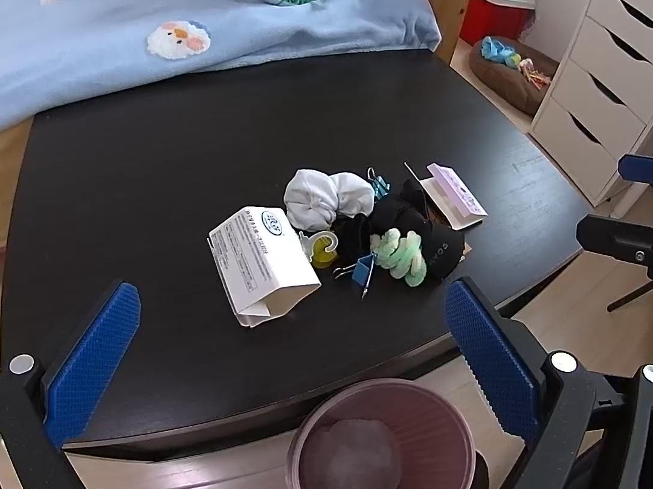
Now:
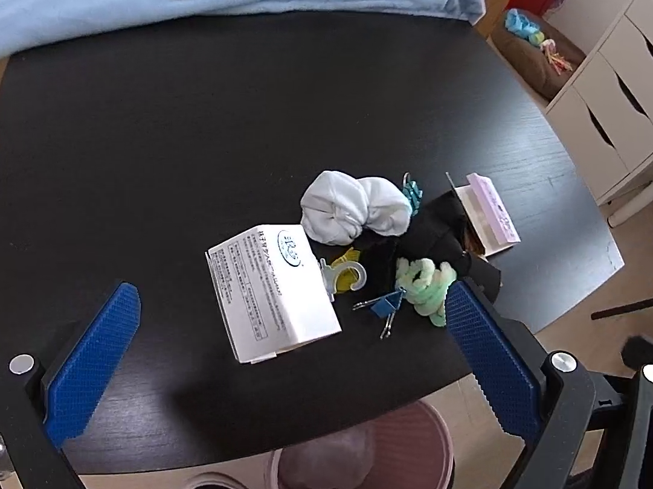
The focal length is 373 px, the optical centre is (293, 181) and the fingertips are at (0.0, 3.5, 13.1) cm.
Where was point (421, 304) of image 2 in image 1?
[394, 267]
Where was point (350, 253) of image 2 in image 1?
[326, 231]
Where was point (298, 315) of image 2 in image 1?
[280, 268]
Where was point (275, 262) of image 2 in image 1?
[260, 231]
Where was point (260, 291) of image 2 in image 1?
[249, 254]
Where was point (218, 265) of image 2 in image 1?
[217, 243]
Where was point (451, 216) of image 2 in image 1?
[410, 192]
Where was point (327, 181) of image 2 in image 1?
[301, 176]
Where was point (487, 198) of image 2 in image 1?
[449, 183]
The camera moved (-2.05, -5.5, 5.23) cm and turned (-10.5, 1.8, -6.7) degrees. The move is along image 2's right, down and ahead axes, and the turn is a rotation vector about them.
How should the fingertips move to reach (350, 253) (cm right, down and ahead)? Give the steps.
Same point in image 1: (326, 231)
Lens distortion: small
With the camera's turn undone = (326, 231) rotated by (10.5, -1.8, 6.7) degrees = (312, 165)
Parallax in y = 165 - 253 = -88 px
Pixels from centre = 165 - 181 = -16 px
Depth = (focal length * move down - pixels from centre * move ahead) / parallax = (373 * (-5.5) - (-16) * 5.23) / (-88) = (-2051.5 - (-83.68)) / (-88) = -1967.82 / (-88) = 22.4 cm
Right of the camera ≈ 3.5 cm
Down from the camera ≈ 4.5 cm
From the fingertips = (right, down, depth) - fingertips = (3.5, 4.5, 22.4) - (0.0, 3.5, 13.1) = (3.5, 1.0, 9.3) cm
Would closing now pinch that exact spot? no
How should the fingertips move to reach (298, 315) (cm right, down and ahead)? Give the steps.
Same point in image 1: (280, 268)
Lens distortion: small
With the camera's turn undone = (280, 268) rotated by (10.5, -1.8, 6.7) degrees = (263, 196)
Parallax in y = 196 - 315 = -119 px
Pixels from centre = 196 - 181 = 15 px
Depth = (focal length * move down - pixels from centre * move ahead) / parallax = (373 * (-5.5) - 15 * 5.23) / (-119) = (-2051.5 - 78.45) / (-119) = -2129.95 / (-119) = 17.9 cm
Right of the camera ≈ 0.2 cm
Down from the camera ≈ 6.7 cm
From the fingertips = (right, down, depth) - fingertips = (0.2, 6.7, 17.9) - (0.0, 3.5, 13.1) = (0.2, 3.2, 4.8) cm
Would closing now pinch that exact spot? no
